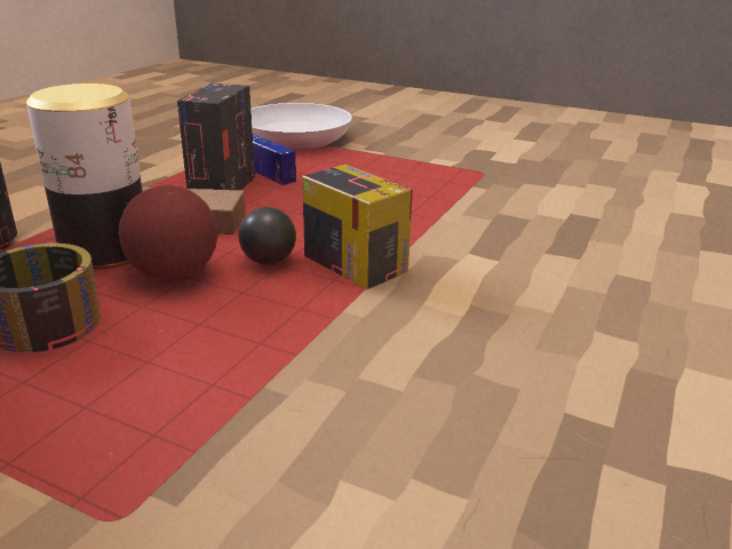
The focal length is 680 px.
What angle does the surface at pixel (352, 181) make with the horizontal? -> 0 deg.
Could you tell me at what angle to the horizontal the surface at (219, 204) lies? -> 1 deg.
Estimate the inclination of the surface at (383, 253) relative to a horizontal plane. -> 90 deg.
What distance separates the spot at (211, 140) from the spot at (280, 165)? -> 82 mm.
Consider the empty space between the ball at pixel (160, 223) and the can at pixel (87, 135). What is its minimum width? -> 5 mm.
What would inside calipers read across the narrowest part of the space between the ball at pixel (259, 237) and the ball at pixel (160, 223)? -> 16 mm.
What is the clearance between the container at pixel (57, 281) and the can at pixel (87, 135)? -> 39 mm.
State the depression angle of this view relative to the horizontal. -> 28 deg.
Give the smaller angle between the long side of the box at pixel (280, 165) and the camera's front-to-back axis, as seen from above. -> 42 deg.
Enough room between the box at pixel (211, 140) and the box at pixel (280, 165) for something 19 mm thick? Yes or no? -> No.
